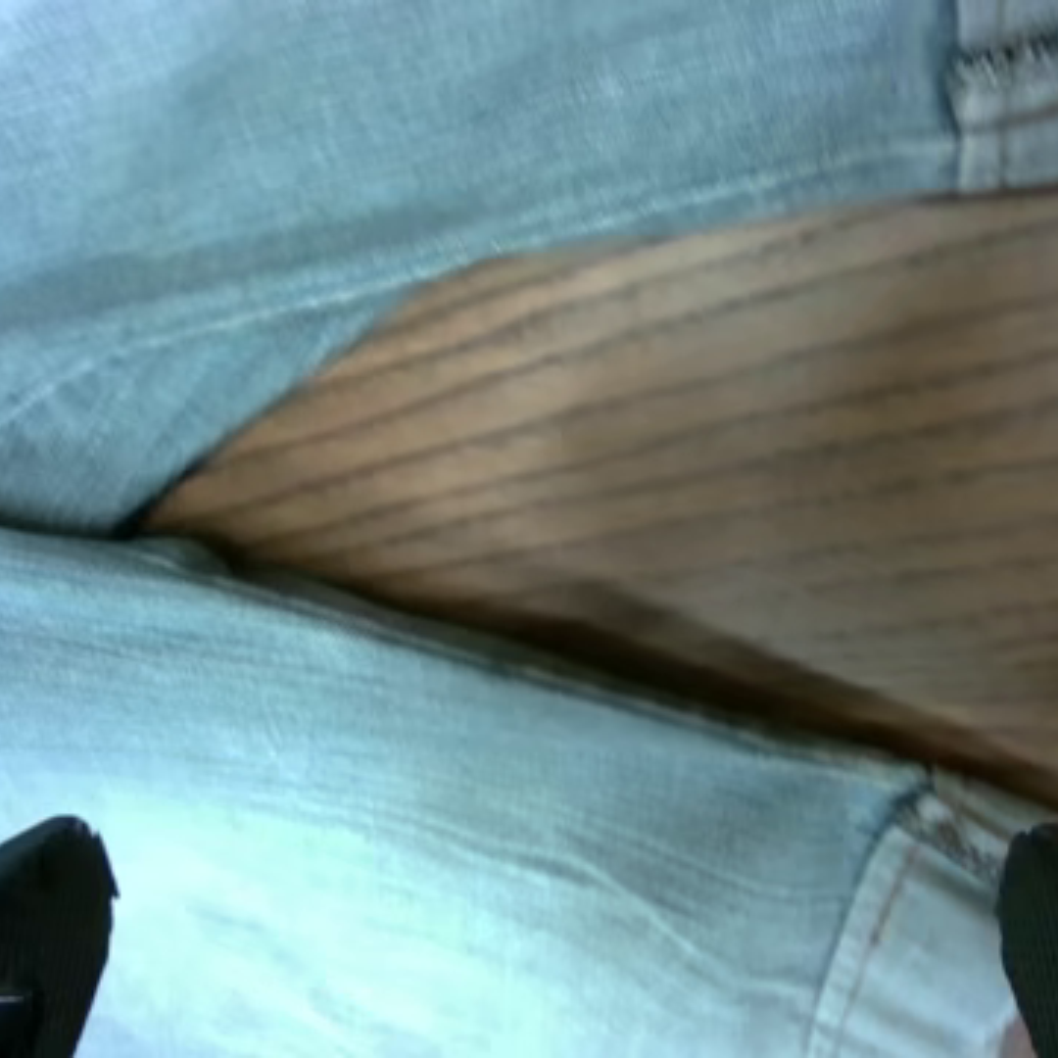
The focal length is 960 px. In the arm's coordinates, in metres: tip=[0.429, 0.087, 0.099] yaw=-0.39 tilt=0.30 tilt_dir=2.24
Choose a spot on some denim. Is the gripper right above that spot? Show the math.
Denim: at (22, 224)
Where the gripper would land: (691, 557)
Gap right in the picture ≈ -0.153 m
Gap up in the picture ≈ 0.065 m
Picture right, in the arm's axes = (cos(yaw), sin(yaw)) = (cos(-0.39), sin(-0.39)) = (0.925, -0.380)
Picture up, in the arm's axes = (-sin(yaw), cos(yaw)) = (0.380, 0.925)
Move = gap right × picture right + gap up × picture up = -0.153 × (0.925, -0.380) + 0.065 × (0.380, 0.925) = (-0.117, 0.118) m
Goal = tip + move = (0.429, 0.087) + (-0.117, 0.118) = (0.312, 0.205) m
Distance to move = √((-0.117)² + 0.118²) = 0.166 m
Lined up (within 0.02 m)? 0.166 ≥ 0.02, so no
